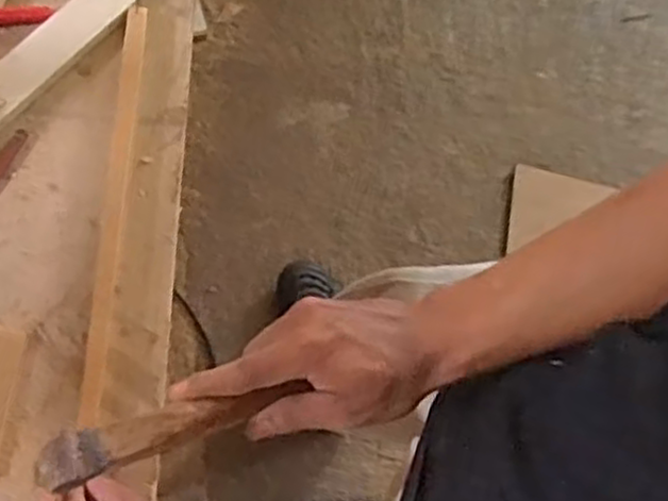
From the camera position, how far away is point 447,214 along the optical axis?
157.3 centimetres

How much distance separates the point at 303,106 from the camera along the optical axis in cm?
158.5

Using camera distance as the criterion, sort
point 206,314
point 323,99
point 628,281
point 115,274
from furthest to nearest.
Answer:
point 323,99 > point 206,314 > point 115,274 > point 628,281

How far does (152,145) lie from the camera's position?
26.71 inches

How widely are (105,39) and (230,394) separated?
1.257ft

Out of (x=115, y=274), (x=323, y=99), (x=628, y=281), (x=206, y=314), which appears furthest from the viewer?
(x=323, y=99)

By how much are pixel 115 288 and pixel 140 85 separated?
0.194 m

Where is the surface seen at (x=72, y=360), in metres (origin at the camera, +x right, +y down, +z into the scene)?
(-0.207, 0.088, 0.604)

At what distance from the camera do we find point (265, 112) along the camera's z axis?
155.7 centimetres

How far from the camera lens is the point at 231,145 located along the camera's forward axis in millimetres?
1505

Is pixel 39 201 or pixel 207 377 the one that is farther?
pixel 39 201

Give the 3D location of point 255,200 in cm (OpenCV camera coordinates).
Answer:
(-15.1, -9.6, 148.5)

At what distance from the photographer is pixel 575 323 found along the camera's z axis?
1.589ft

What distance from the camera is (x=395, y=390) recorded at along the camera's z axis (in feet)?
1.612

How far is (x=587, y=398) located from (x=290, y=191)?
43.72 inches

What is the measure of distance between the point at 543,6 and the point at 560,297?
4.907 ft

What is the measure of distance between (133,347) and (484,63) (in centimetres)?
129.6

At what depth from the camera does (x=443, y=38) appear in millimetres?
1721

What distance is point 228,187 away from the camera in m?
1.470

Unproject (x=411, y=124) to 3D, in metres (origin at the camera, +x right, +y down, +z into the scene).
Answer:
(0.154, -0.259, 1.626)

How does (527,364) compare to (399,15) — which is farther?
(399,15)

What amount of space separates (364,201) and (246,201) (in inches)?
9.24

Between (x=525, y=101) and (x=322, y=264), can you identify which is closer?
(x=322, y=264)
